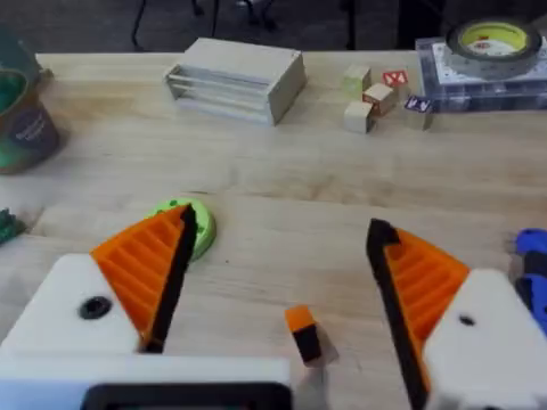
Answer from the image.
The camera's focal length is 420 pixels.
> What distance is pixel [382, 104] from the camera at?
About 0.549 m.
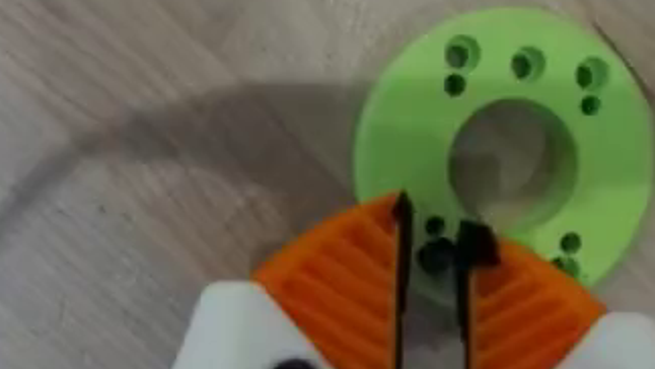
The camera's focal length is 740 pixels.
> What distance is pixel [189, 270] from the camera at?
About 0.220 m.
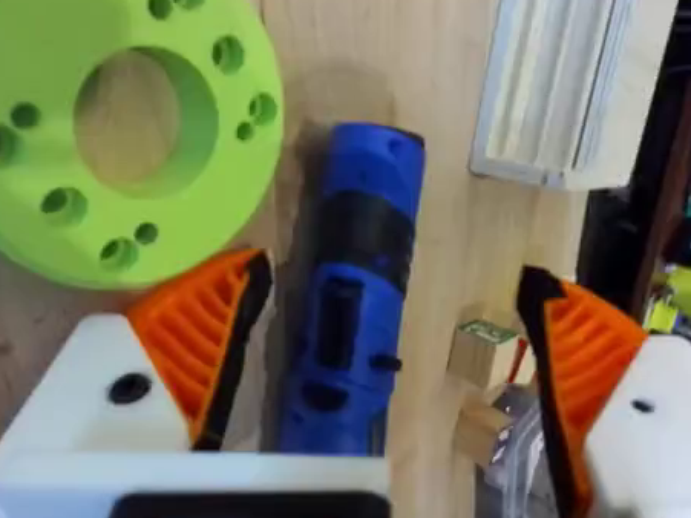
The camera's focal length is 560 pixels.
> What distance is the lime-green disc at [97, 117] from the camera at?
About 0.148 m.
